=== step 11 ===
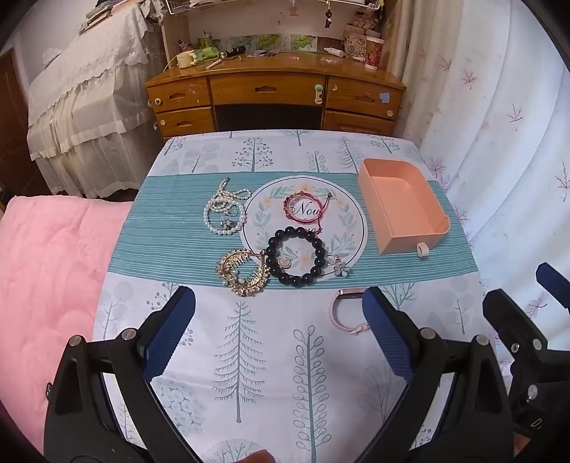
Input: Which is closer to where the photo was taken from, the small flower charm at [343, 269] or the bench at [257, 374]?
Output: the bench
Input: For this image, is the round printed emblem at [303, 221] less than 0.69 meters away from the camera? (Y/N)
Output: Y
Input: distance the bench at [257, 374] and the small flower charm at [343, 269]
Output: 0.182 meters
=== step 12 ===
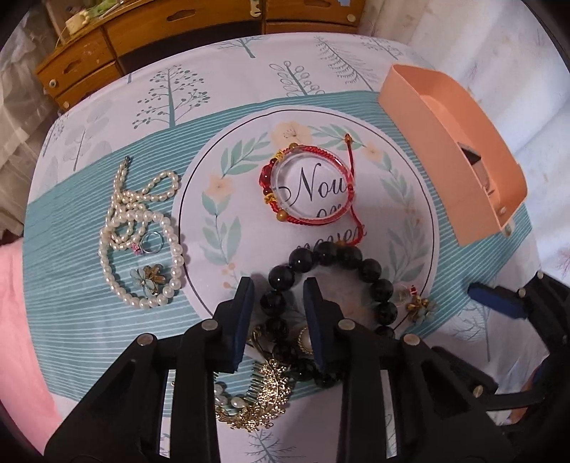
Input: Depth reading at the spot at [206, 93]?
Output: 0.181 meters
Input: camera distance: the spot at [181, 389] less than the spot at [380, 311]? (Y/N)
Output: Y
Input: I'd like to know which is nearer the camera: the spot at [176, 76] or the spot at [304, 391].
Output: the spot at [304, 391]
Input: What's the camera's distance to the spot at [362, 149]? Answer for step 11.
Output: 0.466 meters
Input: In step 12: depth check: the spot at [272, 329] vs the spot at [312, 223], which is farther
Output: the spot at [312, 223]
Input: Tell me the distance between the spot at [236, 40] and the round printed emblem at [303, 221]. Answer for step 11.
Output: 1.346 meters
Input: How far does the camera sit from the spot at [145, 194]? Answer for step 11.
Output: 0.389 meters
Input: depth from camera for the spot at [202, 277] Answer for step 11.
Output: 0.288 meters
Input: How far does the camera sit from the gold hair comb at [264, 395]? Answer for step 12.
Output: 0.104 meters
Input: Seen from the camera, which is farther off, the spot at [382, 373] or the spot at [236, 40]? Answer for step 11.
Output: the spot at [236, 40]
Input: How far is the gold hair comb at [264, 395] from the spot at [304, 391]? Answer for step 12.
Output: 0.026 meters
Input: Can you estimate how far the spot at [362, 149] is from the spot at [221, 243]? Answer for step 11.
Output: 0.377 meters
